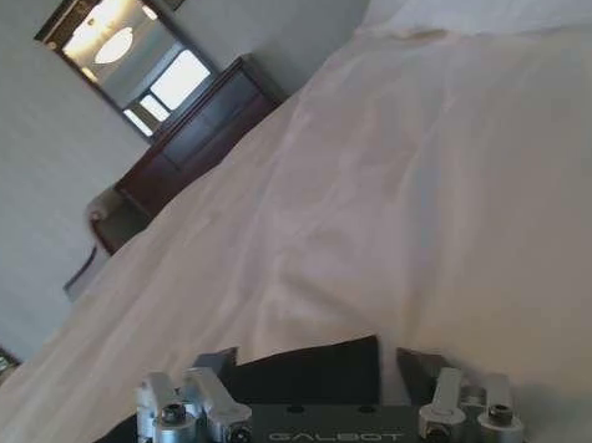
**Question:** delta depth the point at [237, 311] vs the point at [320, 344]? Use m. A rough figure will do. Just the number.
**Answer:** 0.15

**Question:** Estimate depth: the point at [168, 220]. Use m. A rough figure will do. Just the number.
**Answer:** 1.10

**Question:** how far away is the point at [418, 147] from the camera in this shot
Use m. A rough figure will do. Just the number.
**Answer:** 0.30

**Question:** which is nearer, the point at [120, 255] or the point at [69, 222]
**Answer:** point at [120, 255]

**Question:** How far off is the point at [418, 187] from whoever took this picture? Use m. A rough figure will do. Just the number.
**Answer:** 0.25

